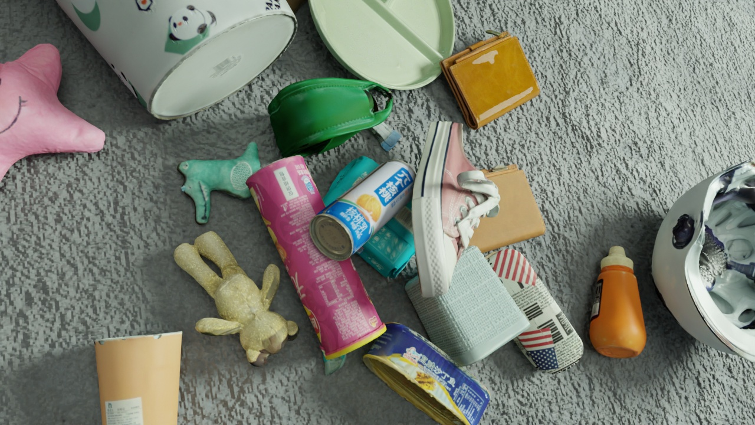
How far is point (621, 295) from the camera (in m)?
0.681
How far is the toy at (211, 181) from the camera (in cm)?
61.3
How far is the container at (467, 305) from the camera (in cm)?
62.9
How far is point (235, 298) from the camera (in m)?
0.538
